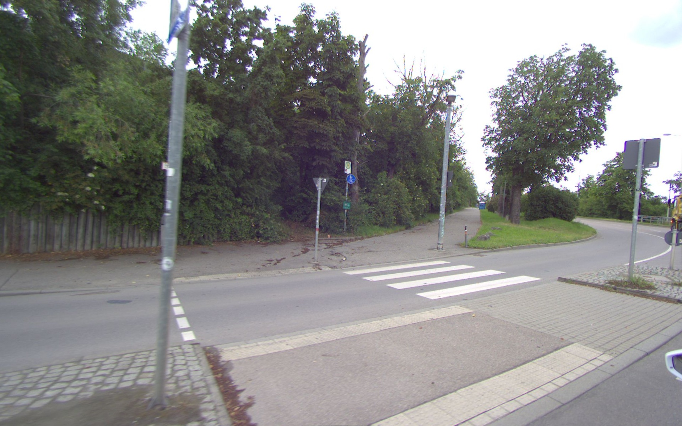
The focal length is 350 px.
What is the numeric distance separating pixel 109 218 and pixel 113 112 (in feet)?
9.50

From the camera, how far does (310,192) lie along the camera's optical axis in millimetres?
16297

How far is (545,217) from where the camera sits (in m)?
32.8

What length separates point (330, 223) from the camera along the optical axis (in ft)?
52.7

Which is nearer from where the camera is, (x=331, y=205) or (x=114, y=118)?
(x=114, y=118)

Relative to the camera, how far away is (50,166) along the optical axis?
8671 millimetres

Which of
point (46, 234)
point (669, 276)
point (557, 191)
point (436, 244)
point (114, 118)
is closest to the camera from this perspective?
point (669, 276)

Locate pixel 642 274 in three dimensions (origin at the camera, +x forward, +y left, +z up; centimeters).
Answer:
(820, -700, -133)

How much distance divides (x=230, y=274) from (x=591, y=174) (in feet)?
237

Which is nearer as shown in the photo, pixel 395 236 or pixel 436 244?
pixel 436 244

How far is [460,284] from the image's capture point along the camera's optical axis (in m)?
7.35

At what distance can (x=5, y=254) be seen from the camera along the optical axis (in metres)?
8.32

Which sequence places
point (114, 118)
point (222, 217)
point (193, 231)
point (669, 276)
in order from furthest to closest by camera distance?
point (222, 217) > point (193, 231) > point (114, 118) > point (669, 276)

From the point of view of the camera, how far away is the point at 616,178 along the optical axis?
193 ft

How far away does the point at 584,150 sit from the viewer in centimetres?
3099

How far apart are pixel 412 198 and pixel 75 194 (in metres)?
22.3

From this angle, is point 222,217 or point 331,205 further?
point 331,205

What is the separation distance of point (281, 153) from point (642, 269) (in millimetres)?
12030

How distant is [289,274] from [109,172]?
5675 mm

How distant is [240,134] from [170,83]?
10003 mm

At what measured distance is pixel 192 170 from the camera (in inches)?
452

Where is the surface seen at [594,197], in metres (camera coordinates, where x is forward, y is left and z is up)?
(66.93, -48.06, 3.23)

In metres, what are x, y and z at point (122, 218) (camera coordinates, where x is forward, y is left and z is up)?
(10.32, 6.53, -0.08)
